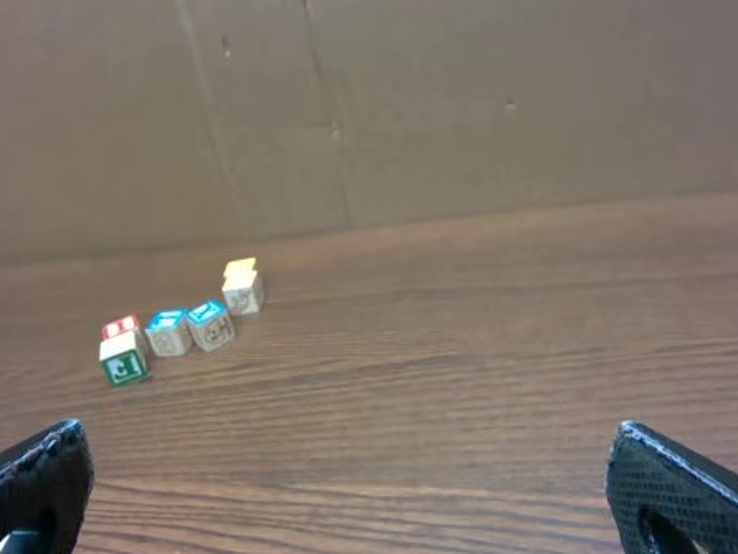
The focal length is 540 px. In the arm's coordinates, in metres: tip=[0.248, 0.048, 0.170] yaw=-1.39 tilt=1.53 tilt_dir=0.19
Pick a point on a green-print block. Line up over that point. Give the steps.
Green-print block: at (124, 366)
Going straight down, the gripper lands: below the image
Error right in the image ≈ -0.227 m
Error up in the image ≈ 0.291 m
Image right, in the arm's axes = (cos(yaw), sin(yaw)) = (cos(-1.39), sin(-1.39)) = (0.180, -0.984)
Image up, in the arm's axes = (-sin(yaw), cos(yaw)) = (0.984, 0.180)
Move = error right × image right + error up × image up = -0.227 × (0.180, -0.984) + 0.291 × (0.984, 0.180) = (0.245, 0.276) m
New position = tip + move = (0.248, 0.048) + (0.245, 0.276) = (0.493, 0.324) m
Distance to move = √(0.245² + 0.276²) = 0.369 m
Lined up to begin with (within 0.02 m)? 0.369 ≥ 0.02, so no
